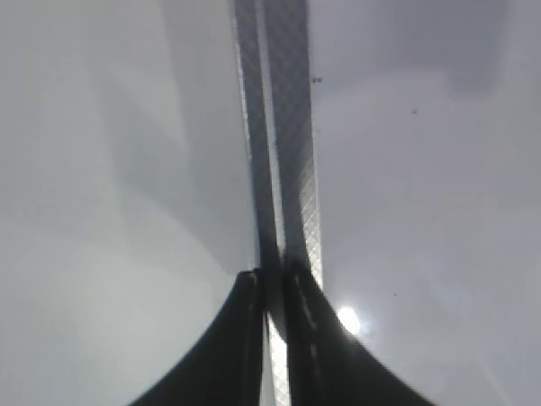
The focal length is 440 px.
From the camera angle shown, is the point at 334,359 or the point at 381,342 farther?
the point at 381,342

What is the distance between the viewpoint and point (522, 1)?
97 mm

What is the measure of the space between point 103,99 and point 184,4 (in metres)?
0.028

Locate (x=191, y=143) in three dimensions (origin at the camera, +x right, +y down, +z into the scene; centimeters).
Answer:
(-1.9, -1.4, 10.7)

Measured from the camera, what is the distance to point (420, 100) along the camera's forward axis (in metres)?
0.106

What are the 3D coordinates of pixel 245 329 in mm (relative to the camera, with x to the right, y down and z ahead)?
(-5, 25, 88)

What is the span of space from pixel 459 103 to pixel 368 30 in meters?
0.029

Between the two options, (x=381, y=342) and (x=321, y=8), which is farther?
(x=381, y=342)

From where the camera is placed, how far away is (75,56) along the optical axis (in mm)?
98

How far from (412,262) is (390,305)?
0.015 m

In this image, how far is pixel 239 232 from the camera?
0.117m

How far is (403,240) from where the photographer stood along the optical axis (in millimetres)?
121

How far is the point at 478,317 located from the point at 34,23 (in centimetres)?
13.9

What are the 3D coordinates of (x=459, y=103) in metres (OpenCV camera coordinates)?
(0.045, -0.024, 0.106)

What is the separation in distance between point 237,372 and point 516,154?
0.087 meters

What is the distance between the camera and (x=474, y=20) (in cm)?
9.8

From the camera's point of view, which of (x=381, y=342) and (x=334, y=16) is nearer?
(x=334, y=16)

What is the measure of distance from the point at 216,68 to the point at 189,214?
0.124 ft

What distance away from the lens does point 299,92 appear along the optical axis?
3.88 inches

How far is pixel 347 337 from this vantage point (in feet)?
0.284

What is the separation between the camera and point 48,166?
4.20 inches
